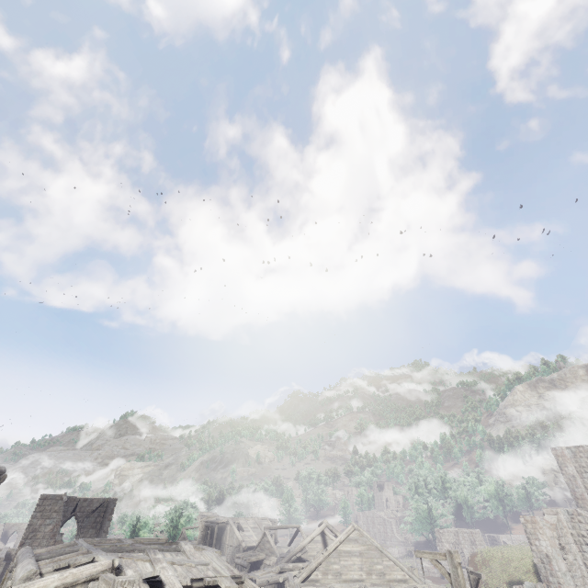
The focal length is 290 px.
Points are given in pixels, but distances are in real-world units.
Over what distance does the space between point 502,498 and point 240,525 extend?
5654 cm

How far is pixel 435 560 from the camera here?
984 cm

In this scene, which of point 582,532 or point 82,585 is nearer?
point 82,585

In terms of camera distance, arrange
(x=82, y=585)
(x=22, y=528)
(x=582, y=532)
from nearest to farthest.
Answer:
(x=82, y=585) → (x=582, y=532) → (x=22, y=528)

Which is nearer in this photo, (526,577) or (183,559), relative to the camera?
(183,559)

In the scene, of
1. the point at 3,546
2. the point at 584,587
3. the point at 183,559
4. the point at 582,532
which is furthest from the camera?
the point at 3,546

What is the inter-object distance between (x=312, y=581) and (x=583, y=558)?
73.3 feet

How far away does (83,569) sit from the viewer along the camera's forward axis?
9.10m

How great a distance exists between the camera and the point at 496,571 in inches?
1046

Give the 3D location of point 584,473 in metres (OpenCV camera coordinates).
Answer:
(31.34, 19.36, 31.69)

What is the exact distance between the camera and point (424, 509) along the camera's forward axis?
188 ft

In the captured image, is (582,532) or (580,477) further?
(580,477)

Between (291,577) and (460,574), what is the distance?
58.3 ft

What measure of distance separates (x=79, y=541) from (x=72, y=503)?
18.7m

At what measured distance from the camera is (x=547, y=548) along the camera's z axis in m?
21.4

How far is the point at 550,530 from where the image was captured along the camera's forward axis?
928 inches

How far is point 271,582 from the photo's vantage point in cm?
2194

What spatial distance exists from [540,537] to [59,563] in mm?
30164

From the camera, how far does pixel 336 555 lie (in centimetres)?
2011

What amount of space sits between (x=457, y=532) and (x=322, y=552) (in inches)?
1407

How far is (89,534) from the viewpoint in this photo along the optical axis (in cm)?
2817

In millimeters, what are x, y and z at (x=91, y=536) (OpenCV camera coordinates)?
(-19412, 23198, 28172)

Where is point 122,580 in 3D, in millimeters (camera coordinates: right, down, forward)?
(-2755, 4601, 4727)
